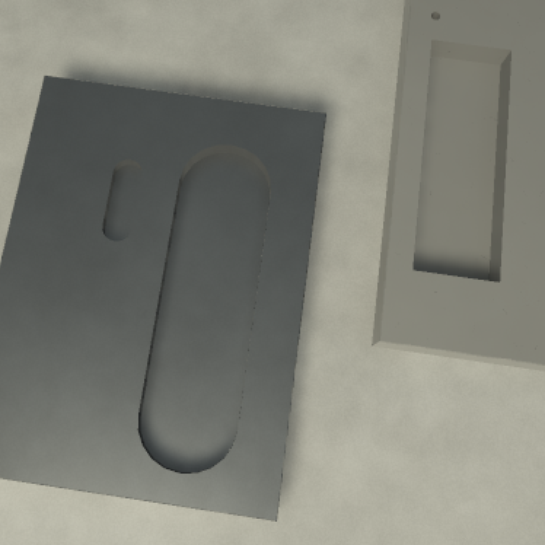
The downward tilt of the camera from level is 76 deg.
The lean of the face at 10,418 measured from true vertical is 90 deg.
